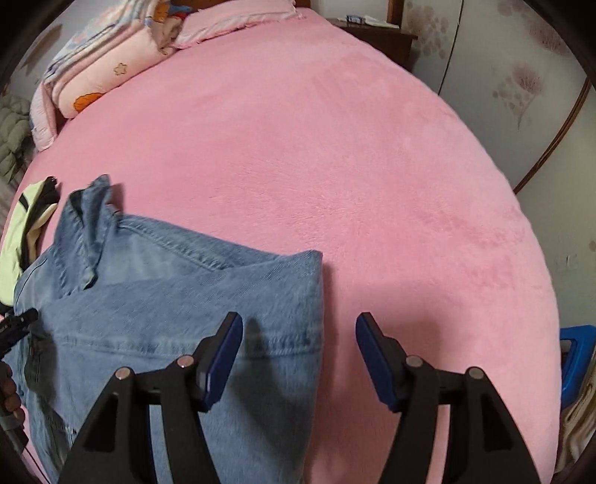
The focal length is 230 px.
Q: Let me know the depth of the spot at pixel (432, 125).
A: The depth is 24.0 cm.
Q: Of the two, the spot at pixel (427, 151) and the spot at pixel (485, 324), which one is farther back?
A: The spot at pixel (427, 151), I'd say.
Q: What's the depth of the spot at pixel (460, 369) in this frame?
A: Close to 12.6 cm.
